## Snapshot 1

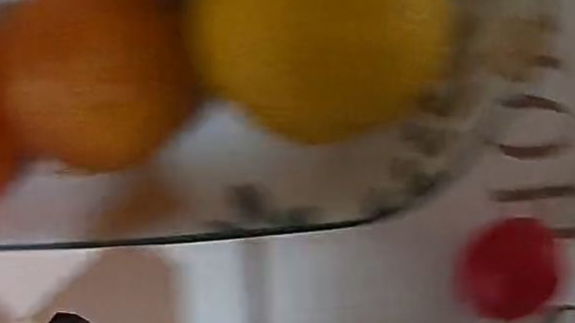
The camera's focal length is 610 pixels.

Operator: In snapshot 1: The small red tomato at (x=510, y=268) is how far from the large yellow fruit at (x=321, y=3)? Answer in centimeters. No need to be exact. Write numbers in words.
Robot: nine centimetres
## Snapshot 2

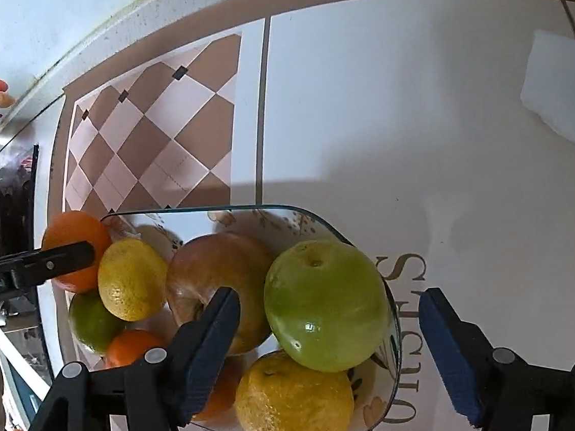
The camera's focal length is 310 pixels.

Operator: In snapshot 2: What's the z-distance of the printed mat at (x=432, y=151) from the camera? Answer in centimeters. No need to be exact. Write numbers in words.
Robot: seventeen centimetres
